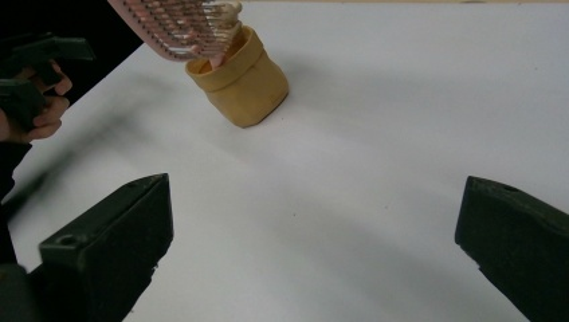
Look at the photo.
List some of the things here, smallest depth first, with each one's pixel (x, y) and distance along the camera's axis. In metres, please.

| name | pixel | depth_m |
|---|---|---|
| pink hair brush | [176, 30] | 0.195 |
| tan fabric pot | [248, 86] | 0.281 |

